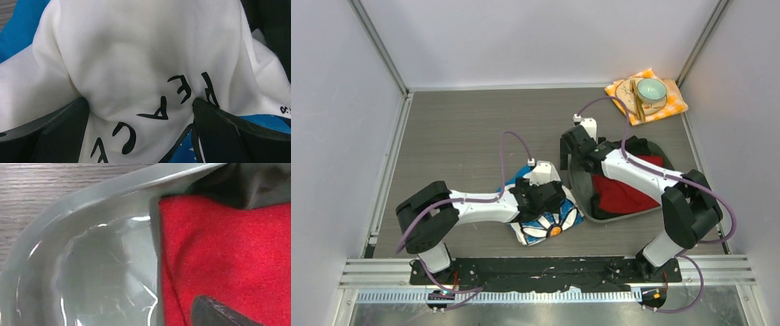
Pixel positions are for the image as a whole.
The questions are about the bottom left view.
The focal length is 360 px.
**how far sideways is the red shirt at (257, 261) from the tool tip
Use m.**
right: 0.097

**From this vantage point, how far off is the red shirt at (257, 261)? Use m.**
0.205

